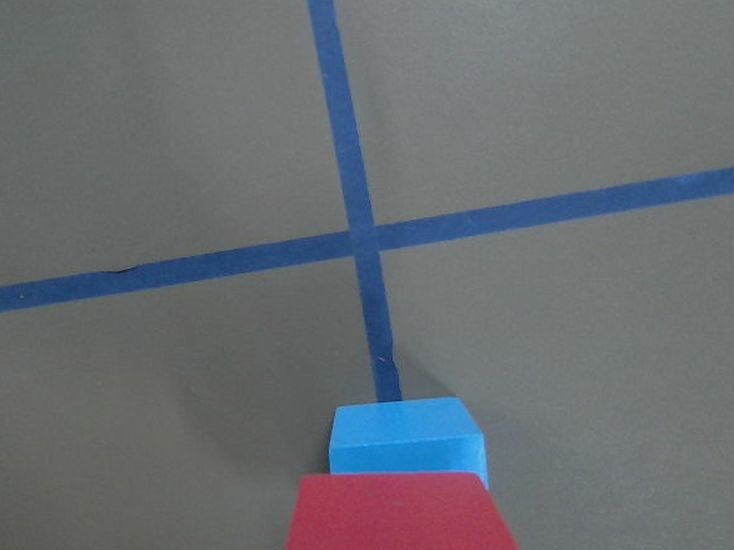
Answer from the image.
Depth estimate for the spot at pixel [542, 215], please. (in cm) 22.8 centimeters
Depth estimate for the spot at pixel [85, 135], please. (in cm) 22.6 centimeters
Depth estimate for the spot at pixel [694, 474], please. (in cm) 23.3 centimeters
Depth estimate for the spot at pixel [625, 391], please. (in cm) 23.1 centimeters
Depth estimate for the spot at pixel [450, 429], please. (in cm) 19.0 centimeters
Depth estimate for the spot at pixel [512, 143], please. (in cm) 22.7 centimeters
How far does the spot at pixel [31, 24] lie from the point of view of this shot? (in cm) 22.4 centimeters
